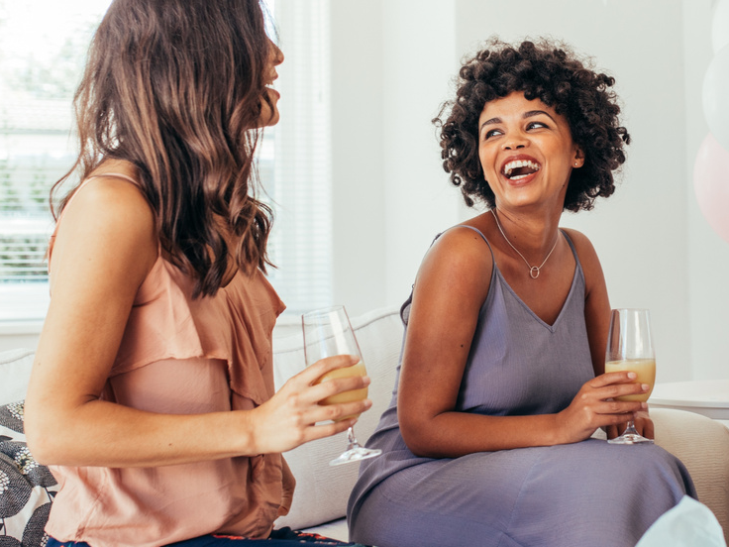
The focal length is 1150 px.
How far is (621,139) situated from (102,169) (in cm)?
118

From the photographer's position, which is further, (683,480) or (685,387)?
(685,387)

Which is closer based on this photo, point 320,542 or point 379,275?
point 320,542

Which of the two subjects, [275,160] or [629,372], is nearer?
[629,372]

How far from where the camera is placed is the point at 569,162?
2.19 m

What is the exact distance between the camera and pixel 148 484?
155 cm

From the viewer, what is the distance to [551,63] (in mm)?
2183

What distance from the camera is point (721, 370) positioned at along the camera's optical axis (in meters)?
4.26

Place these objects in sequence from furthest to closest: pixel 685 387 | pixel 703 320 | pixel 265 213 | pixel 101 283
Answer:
pixel 703 320 > pixel 685 387 > pixel 265 213 > pixel 101 283

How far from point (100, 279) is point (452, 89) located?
288cm

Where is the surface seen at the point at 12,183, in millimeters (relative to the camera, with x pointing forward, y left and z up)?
(4524, 1300, 344)

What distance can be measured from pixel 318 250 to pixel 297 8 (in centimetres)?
101

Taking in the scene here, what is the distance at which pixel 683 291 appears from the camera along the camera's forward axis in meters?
4.45

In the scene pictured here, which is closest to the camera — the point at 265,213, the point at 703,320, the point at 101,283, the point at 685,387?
the point at 101,283

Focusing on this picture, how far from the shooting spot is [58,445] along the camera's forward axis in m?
1.43

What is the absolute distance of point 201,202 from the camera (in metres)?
1.54

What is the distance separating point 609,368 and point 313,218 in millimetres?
3187

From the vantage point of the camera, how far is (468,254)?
6.39 feet

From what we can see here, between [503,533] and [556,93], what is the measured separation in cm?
84

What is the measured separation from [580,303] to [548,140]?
1.01 feet

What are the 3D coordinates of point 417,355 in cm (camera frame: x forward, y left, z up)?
(193, -9, -13)

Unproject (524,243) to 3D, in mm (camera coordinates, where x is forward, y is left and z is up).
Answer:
(2072, -290, 54)

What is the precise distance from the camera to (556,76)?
2174mm
